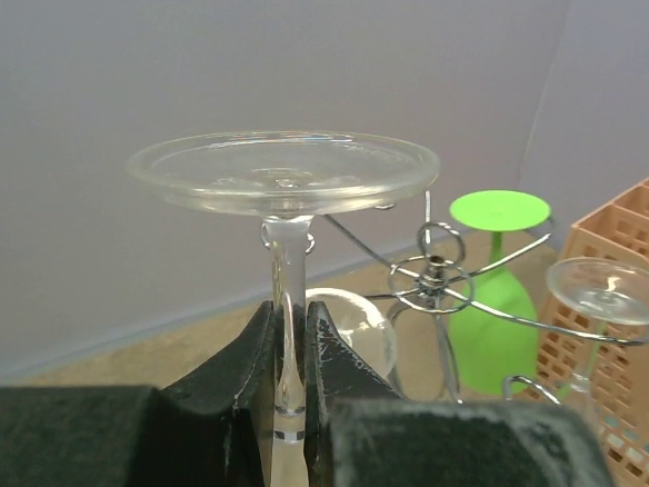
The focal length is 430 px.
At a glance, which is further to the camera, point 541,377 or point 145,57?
point 541,377

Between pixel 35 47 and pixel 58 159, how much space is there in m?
0.127

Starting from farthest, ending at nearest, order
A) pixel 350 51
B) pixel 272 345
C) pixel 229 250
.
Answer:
1. pixel 229 250
2. pixel 350 51
3. pixel 272 345

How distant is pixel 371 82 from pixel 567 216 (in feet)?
1.717

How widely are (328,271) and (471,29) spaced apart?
0.485 meters

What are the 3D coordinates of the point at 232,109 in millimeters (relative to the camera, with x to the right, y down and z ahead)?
(-125, -183, 586)

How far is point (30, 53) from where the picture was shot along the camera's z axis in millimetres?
450

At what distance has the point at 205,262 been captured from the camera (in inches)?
27.29

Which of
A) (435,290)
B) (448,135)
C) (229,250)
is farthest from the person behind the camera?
(448,135)

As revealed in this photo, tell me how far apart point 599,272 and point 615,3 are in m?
0.683

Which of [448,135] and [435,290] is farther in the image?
[448,135]

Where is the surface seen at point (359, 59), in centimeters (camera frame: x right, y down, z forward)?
(5.2, -27.3, 63.8)

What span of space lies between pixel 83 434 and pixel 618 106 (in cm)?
93.5

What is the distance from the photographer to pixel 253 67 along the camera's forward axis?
22.46 inches

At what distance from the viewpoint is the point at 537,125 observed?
2.961ft

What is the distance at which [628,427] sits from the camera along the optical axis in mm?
477

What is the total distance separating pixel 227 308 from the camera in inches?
28.91

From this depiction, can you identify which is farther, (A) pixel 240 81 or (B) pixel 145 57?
(A) pixel 240 81

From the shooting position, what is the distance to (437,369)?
2.082ft

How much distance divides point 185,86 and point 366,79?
0.274 m

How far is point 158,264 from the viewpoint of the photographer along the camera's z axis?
65.4cm

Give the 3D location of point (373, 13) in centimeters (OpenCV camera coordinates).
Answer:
(7.1, -32.8, 61.0)

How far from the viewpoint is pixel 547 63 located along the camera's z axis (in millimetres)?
833
